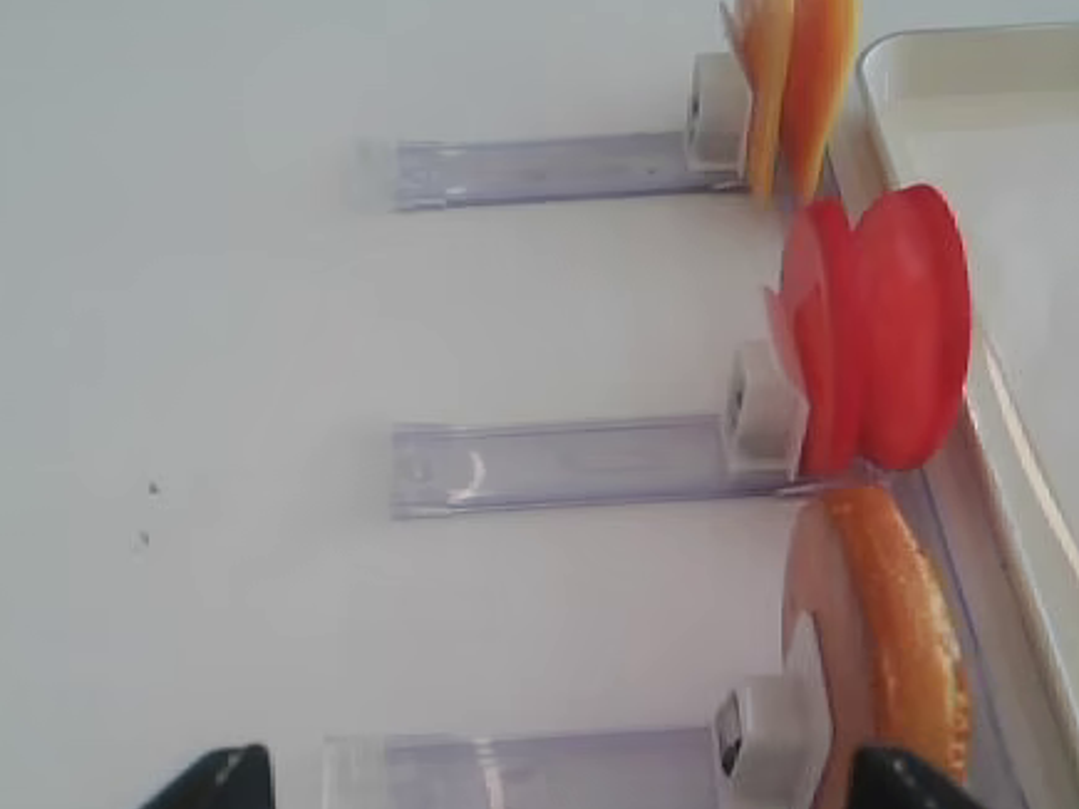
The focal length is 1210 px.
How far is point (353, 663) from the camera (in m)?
0.354
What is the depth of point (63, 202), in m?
0.480
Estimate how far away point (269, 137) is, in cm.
50.3
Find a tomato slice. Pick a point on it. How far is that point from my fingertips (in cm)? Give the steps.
Where the fingertips would meet: pixel (559, 793), depth ≈ 12.1 cm
Tomato slice: pixel (911, 281), depth ≈ 33.0 cm
Ahead = object depth - fingertip depth = 33.0 - 12.1 = 20.9 cm
Right of the fingertips ≈ 9.7 cm
Down from the fingertips ≈ -9.1 cm
Total distance = √(ahead² + right² + down²) = √(20.9² + 9.7² + (-9.1)²) = 24.8 cm
